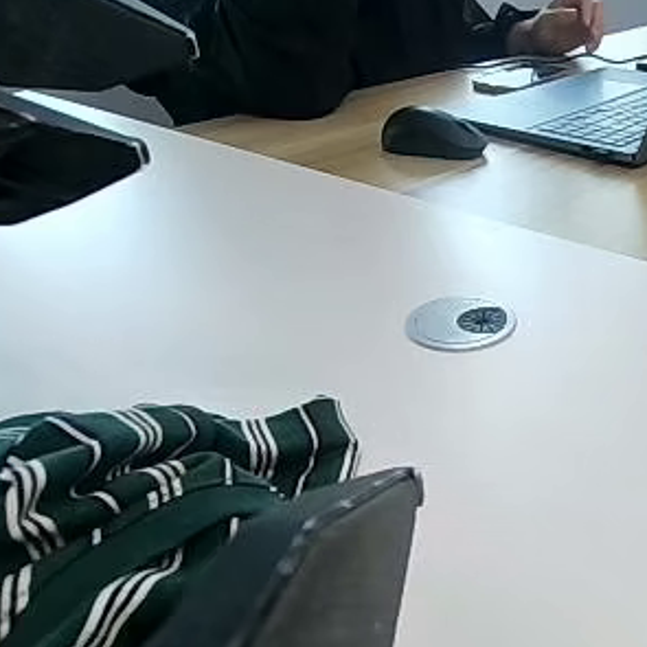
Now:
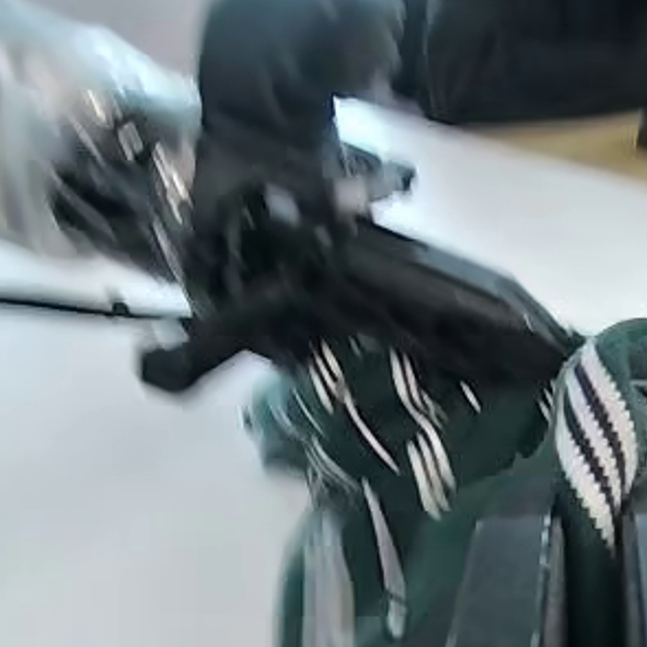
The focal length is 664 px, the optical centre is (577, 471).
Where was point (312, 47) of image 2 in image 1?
out of view
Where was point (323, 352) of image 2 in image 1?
moved
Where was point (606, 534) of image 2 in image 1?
moved
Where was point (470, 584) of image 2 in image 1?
on the gripper
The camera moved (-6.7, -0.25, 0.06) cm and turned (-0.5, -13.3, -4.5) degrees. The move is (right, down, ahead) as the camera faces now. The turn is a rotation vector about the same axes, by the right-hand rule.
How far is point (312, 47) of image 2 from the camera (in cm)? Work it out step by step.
Same point in image 1: out of view, so can't triangulate
Depth: about 20.5 cm
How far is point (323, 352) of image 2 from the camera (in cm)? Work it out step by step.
Same point in image 1: it moved, so can't triangulate
Depth: about 21.8 cm
